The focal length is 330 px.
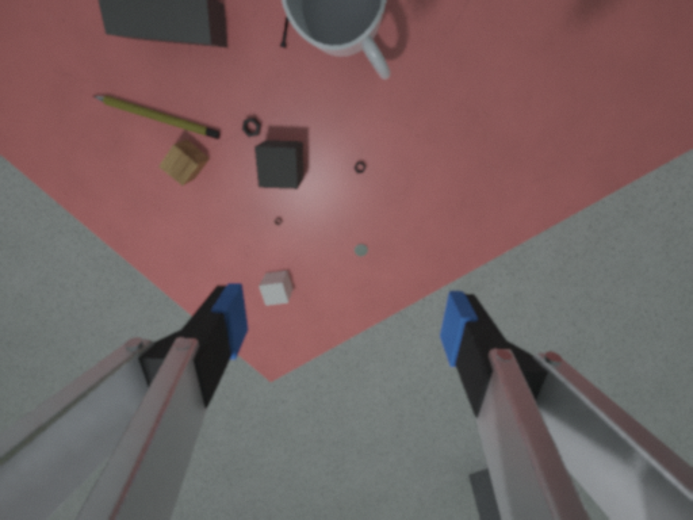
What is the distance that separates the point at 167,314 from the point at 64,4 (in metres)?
1.360

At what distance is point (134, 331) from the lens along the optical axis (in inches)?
61.18

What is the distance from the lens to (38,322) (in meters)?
1.563

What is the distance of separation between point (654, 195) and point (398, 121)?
48.69 inches

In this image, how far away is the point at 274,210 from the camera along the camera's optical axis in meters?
0.443

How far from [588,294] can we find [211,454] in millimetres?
2159

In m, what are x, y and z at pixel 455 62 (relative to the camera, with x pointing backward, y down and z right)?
(-0.352, -0.209, 0.116)

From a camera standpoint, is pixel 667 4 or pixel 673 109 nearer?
pixel 667 4

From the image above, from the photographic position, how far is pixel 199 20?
1.015 feet

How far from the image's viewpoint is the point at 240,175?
16.64 inches

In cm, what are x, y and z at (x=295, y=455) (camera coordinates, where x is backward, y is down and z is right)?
(-195.7, 115.3, -29.9)

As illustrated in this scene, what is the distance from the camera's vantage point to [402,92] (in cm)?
36.8

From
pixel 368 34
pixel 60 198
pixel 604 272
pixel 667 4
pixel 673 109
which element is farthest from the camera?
pixel 604 272

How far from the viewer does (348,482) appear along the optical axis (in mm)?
2064

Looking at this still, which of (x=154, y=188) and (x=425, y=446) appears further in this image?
(x=425, y=446)

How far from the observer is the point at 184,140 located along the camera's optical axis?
0.406m

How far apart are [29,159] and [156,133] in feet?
0.593
